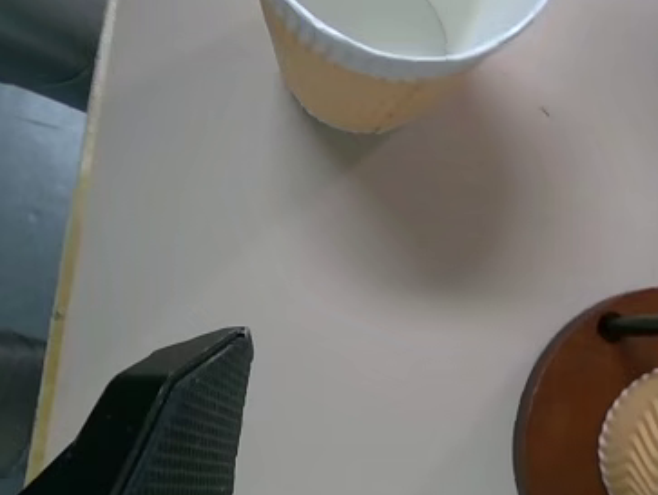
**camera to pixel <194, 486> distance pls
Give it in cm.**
7.9 centimetres.

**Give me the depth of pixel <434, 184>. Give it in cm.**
23.3 centimetres.

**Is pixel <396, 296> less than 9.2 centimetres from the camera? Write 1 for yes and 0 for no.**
0

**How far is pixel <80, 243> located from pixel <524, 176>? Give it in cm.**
14.1 centimetres.

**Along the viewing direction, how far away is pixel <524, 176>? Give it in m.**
0.236 metres.

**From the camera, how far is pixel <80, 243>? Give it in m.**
0.219 metres.

